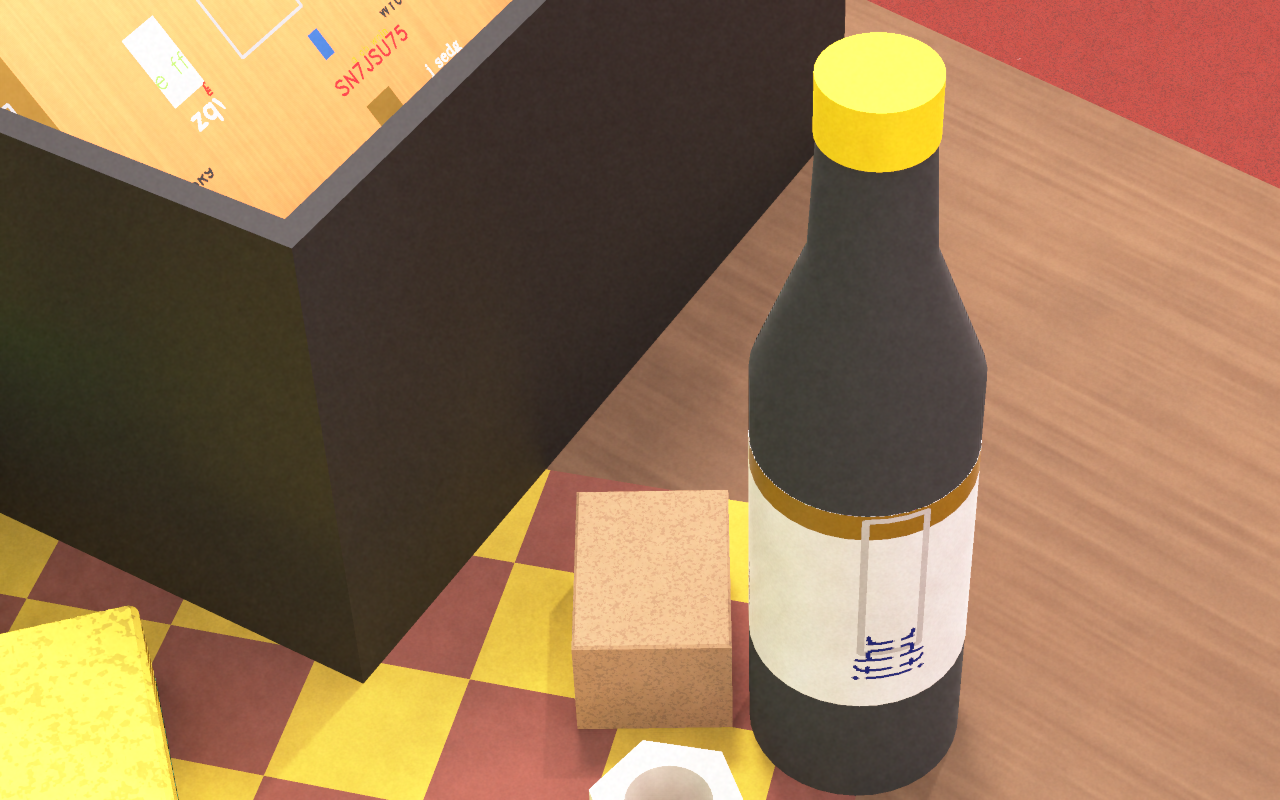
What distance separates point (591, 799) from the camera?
71.7 cm

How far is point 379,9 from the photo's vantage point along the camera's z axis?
0.85m

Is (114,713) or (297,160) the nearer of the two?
(114,713)

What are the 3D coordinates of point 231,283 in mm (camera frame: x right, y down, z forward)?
(-105, -30, 677)

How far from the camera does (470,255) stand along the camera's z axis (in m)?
0.74

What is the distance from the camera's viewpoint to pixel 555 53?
2.427 ft

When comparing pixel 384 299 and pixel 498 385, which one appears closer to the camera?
pixel 384 299

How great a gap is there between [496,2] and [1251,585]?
1.028ft

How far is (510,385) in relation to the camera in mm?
789

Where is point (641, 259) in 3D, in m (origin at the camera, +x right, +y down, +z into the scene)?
(0.000, -0.045, 0.840)

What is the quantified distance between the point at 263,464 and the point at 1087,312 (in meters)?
0.30

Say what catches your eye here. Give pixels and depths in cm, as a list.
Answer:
- box (652, 610): 74.1 cm

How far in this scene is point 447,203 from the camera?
2.347 feet

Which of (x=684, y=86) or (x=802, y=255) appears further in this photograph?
(x=684, y=86)

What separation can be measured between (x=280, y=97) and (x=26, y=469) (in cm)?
13.9

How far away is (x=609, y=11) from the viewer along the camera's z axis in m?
0.76

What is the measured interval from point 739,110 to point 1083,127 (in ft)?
0.49

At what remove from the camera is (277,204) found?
81.0 cm
